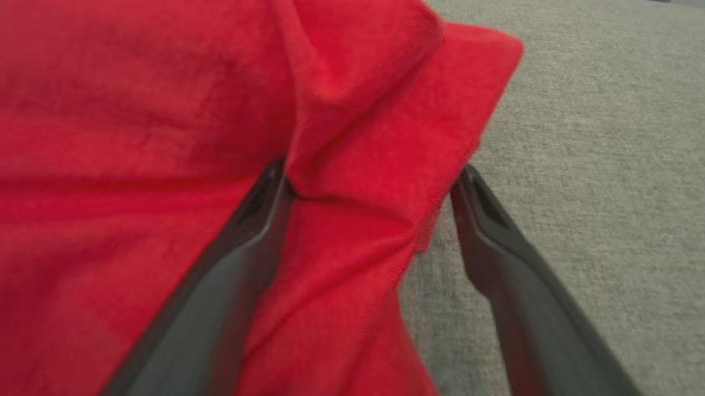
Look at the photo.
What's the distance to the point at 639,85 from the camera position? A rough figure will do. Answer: 14 cm.
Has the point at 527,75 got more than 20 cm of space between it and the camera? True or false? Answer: False.
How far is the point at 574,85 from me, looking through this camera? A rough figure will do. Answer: 14 cm.
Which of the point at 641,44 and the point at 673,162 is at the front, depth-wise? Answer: The point at 673,162.
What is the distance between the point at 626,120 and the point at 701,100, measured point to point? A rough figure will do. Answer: 4 cm.
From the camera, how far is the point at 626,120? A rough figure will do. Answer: 13 cm.
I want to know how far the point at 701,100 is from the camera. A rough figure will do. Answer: 14 cm.
